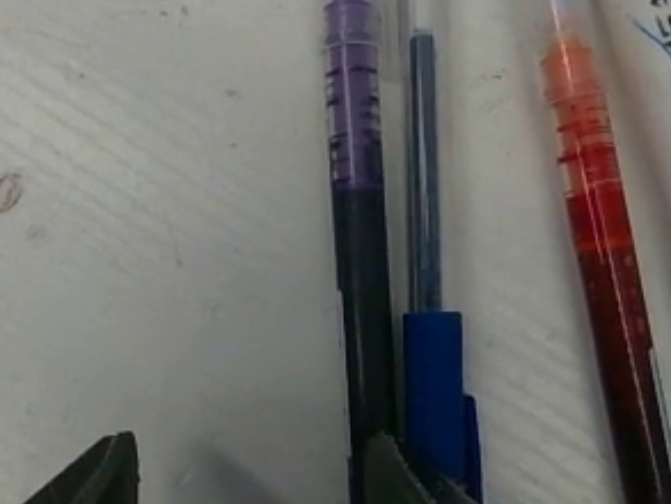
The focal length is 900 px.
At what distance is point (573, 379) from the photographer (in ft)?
0.54

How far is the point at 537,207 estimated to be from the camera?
0.549 ft

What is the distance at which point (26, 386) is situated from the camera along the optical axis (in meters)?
0.17

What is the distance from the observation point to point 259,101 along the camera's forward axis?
171 mm

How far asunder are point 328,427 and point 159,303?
0.04 metres

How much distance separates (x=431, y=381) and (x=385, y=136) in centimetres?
4.6

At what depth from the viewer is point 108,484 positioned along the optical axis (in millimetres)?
115

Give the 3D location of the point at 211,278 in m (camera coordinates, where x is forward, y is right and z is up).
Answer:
(0.169, -0.023, -0.005)

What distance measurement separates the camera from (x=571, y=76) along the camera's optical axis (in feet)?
0.52

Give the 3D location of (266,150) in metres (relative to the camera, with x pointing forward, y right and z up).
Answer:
(0.170, -0.013, 0.019)

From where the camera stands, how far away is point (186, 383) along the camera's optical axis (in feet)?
0.55

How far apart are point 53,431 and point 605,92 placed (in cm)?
11.8

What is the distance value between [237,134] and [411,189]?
35 mm

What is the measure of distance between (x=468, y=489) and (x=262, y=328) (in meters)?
0.05

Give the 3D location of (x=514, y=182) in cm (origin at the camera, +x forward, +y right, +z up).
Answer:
(16.8, 3.2, 1.2)

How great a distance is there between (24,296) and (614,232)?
10.8cm

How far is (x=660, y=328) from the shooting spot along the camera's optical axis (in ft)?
0.54

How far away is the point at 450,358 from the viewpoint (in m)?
0.16
